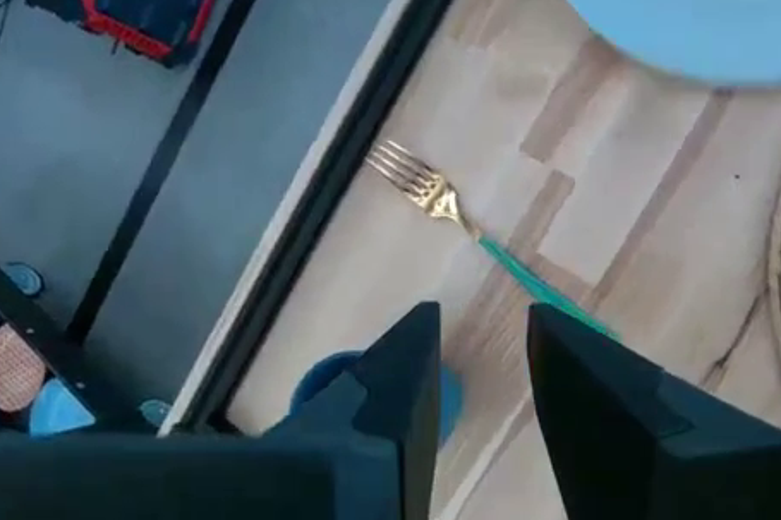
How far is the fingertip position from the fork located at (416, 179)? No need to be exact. 28 cm.
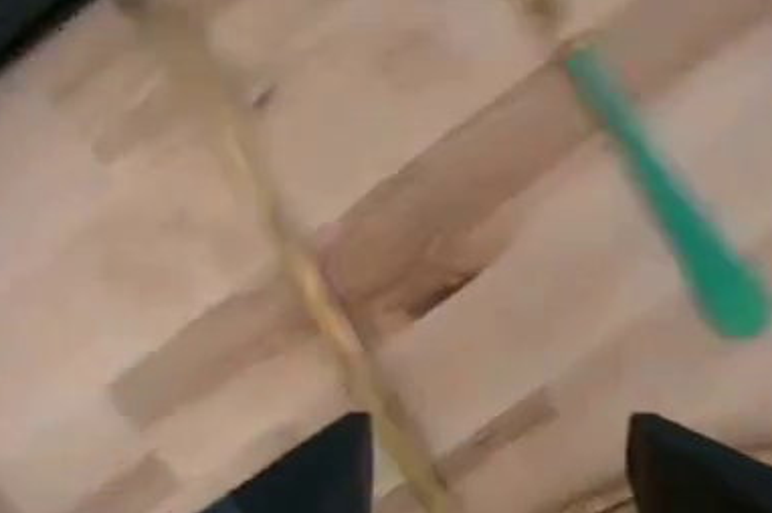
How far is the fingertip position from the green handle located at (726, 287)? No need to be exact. 15 cm.
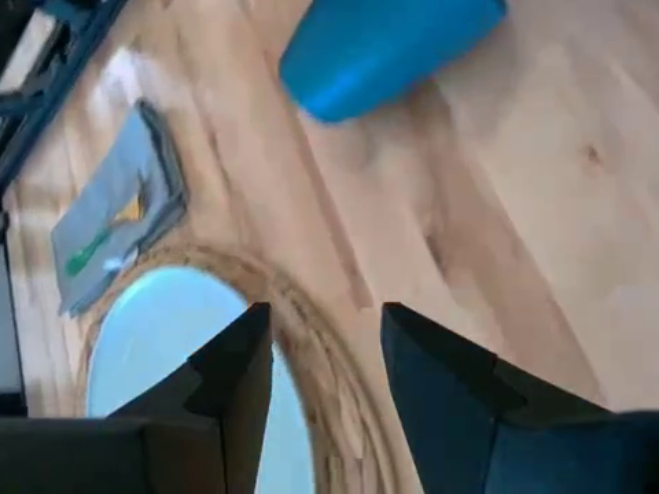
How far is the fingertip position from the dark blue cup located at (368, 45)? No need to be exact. 16 cm.
